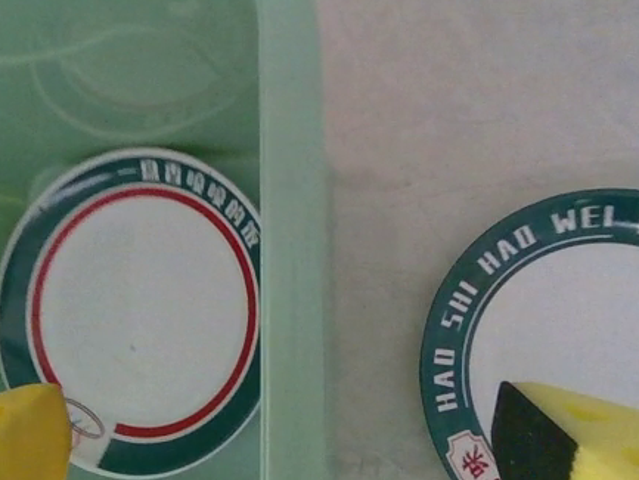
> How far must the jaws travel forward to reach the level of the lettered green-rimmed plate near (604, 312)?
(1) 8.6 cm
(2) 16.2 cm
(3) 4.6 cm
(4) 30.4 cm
2
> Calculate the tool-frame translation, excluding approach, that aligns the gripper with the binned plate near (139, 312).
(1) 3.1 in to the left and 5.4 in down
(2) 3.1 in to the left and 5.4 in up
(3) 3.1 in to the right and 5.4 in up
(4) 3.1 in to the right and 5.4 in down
1
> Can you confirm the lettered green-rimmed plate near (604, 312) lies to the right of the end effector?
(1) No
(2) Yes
2
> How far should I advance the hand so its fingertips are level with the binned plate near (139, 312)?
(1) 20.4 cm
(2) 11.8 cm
1
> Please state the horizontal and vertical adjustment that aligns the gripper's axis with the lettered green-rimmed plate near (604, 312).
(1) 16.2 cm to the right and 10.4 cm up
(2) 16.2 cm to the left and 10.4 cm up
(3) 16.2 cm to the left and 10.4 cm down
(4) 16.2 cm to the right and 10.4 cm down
4
